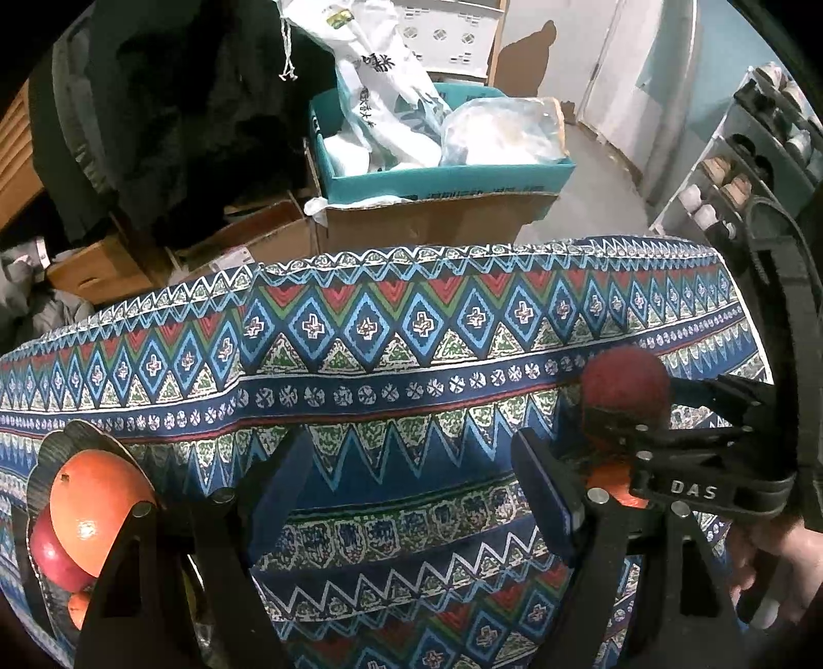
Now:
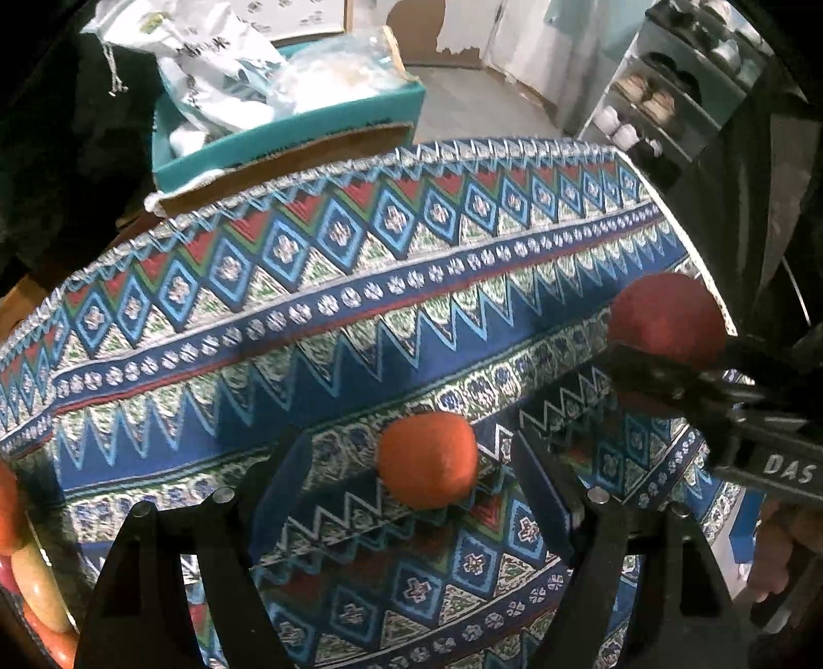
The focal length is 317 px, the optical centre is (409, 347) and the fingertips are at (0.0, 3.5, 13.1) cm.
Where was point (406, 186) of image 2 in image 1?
[575, 277]
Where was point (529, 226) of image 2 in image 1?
[646, 325]
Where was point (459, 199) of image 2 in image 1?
[606, 295]
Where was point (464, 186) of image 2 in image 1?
[608, 282]
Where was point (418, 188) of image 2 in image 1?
[584, 279]
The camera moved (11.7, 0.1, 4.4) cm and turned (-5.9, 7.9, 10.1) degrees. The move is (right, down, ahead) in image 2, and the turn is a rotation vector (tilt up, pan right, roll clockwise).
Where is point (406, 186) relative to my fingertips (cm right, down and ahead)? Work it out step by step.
Same point in image 1: (575, 277)
Lens distortion: too large to triangulate
Estimated depth ≈ 19.5 cm
Right of the camera ≈ -0.2 cm
Down from the camera ≈ -10.9 cm
From the fingertips = (right, down, depth) - fingertips = (-0.2, -10.9, 19.5) - (0.0, 3.5, 13.1) = (-0.2, -14.4, 6.4) cm
Is that point where the fingertips would close? no
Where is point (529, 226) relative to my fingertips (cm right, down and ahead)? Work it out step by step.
Same point in image 1: (646, 325)
Lens distortion: too large to triangulate
Estimated depth ≈ 22.3 cm
Right of the camera ≈ 9.4 cm
Down from the camera ≈ -9.5 cm
From the fingertips = (right, down, depth) - fingertips = (9.4, -9.5, 22.3) - (0.0, 3.5, 13.1) = (9.4, -13.0, 9.2) cm
Is that point where the fingertips would close? no
